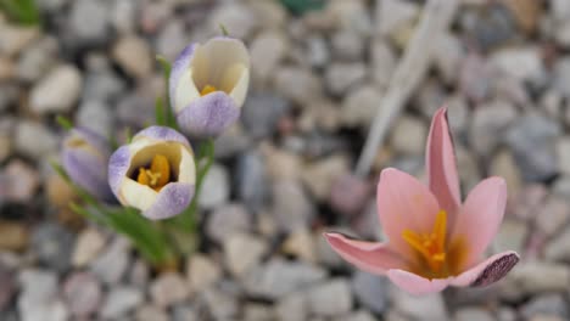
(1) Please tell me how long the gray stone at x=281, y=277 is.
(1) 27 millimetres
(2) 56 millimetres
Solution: 1
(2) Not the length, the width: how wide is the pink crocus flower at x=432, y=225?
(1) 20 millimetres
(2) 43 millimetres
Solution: 2
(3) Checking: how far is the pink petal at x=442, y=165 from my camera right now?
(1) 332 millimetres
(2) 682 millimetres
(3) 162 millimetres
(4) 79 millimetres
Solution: 1
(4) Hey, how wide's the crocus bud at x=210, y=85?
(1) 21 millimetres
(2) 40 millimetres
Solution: 1
